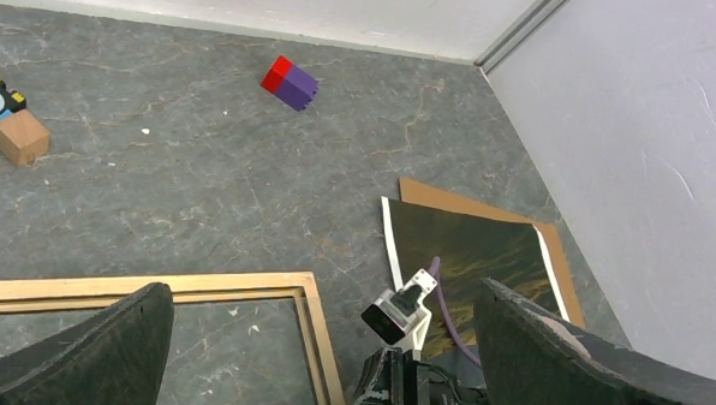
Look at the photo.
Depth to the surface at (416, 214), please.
around 66.1 centimetres

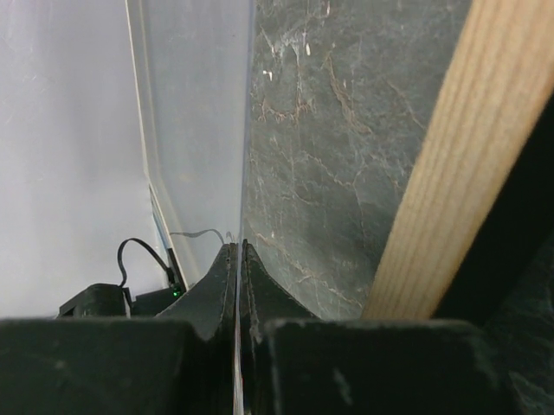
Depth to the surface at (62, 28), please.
around 53.2 centimetres

